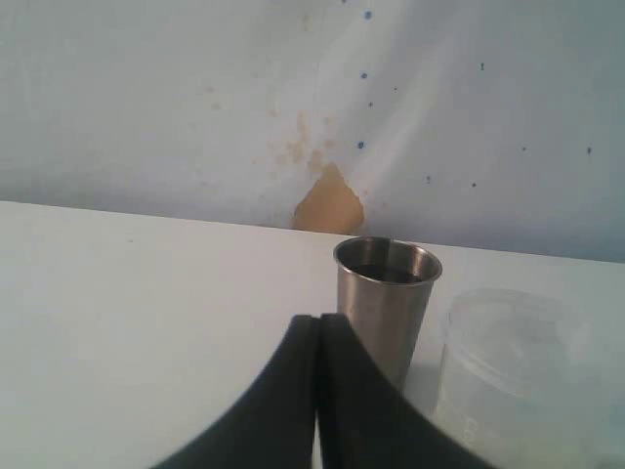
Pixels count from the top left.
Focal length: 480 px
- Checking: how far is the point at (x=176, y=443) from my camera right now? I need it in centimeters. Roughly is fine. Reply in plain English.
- The camera sees the point at (x=176, y=443) at a depth of 35 cm.
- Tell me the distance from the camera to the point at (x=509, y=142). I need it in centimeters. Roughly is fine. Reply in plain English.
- Measured from the camera, the point at (x=509, y=142) is 70 cm away.
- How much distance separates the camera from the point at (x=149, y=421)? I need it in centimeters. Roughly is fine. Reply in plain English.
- The point at (x=149, y=421) has a depth from the camera of 37 cm.
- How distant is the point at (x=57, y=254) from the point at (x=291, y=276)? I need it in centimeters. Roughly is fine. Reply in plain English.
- The point at (x=57, y=254) lies at a distance from the point at (x=291, y=276) of about 29 cm.
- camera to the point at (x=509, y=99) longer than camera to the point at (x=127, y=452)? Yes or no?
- yes
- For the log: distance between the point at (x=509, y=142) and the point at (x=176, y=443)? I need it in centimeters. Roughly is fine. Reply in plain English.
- Measured in 3D, the distance from the point at (x=509, y=142) to the point at (x=176, y=443) is 59 cm.
